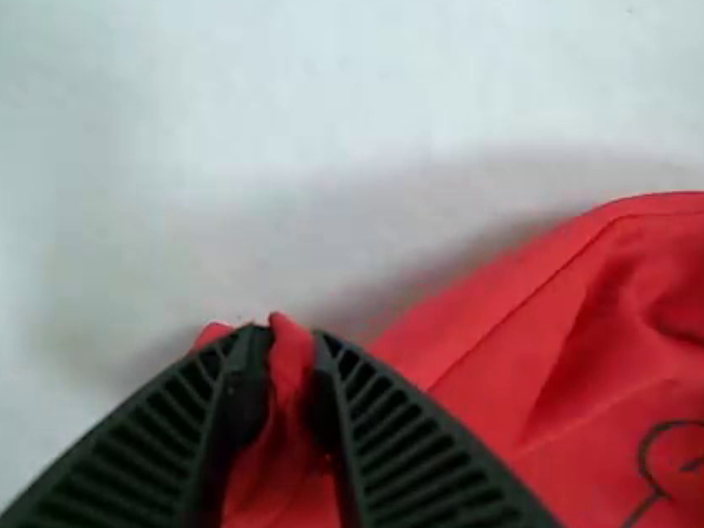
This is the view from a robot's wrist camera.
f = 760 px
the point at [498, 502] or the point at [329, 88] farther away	The point at [329, 88].
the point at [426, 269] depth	7.5 inches.
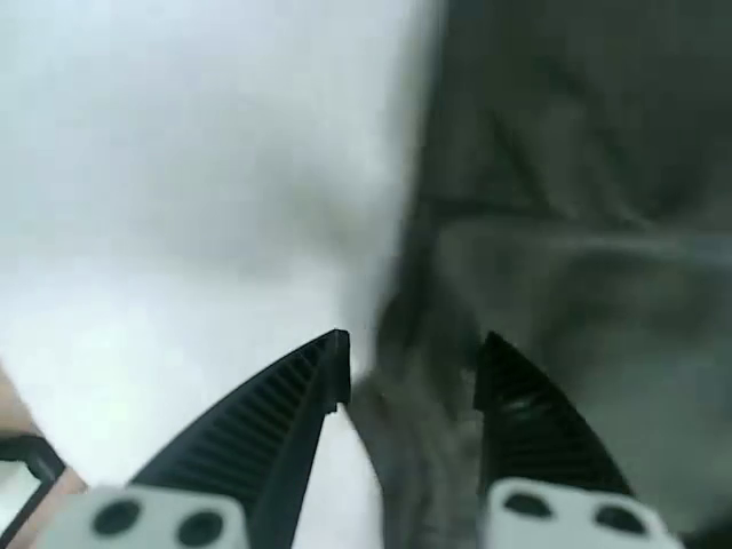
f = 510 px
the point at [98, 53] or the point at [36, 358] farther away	The point at [36, 358].
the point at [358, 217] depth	5.6 inches.
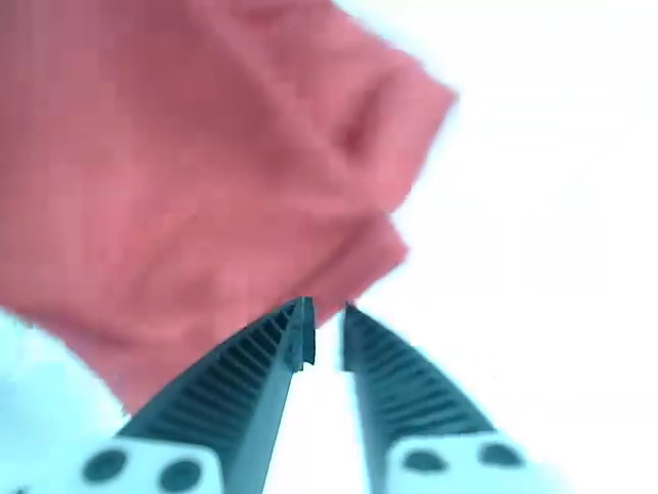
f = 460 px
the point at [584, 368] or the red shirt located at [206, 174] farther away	The point at [584, 368].
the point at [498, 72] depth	7.2 inches.
